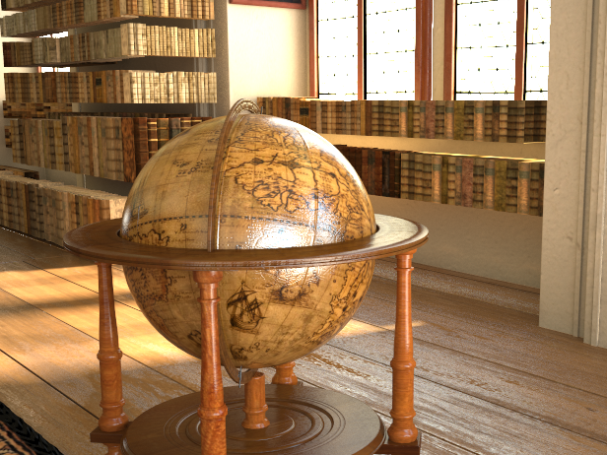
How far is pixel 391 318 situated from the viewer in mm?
5797

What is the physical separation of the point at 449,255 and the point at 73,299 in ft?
10.1

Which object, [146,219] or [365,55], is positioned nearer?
[146,219]

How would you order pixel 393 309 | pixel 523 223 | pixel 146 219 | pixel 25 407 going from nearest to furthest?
pixel 146 219 < pixel 25 407 < pixel 393 309 < pixel 523 223

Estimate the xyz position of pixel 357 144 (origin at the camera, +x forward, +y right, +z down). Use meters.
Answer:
(8.36, 0.52, -0.79)

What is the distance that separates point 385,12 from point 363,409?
5.17 m

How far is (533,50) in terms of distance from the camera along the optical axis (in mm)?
6490

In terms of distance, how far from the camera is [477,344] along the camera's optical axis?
5.14 m

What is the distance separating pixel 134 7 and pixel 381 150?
8.26 feet

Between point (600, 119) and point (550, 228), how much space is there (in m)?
0.80

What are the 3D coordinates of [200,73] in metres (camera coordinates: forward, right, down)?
(8.25, -0.94, -1.42)

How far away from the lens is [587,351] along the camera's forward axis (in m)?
4.95

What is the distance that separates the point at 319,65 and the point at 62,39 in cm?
275

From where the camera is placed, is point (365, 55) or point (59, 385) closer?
point (59, 385)

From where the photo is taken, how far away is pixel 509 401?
4143mm

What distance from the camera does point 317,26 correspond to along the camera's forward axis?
8.68 meters

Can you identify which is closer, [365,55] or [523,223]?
[523,223]

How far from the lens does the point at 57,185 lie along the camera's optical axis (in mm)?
9428

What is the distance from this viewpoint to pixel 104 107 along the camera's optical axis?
10639 mm

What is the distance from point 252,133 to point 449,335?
9.35ft

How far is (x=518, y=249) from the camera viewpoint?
22.3 feet

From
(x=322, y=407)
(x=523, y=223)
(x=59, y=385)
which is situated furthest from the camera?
(x=523, y=223)

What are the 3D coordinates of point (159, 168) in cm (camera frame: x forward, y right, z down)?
(292, -47, -19)
